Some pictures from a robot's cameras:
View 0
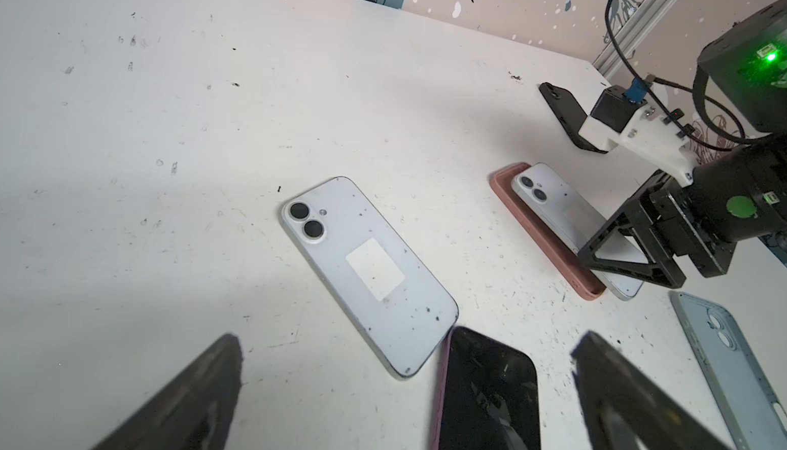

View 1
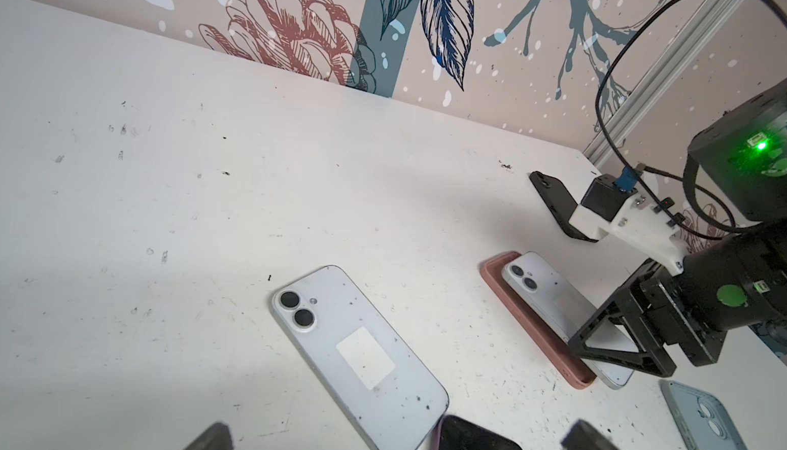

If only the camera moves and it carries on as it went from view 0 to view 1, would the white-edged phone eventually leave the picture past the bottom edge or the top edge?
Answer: the bottom edge
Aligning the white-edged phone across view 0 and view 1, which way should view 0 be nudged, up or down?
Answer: down
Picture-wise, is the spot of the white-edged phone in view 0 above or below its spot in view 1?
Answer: above
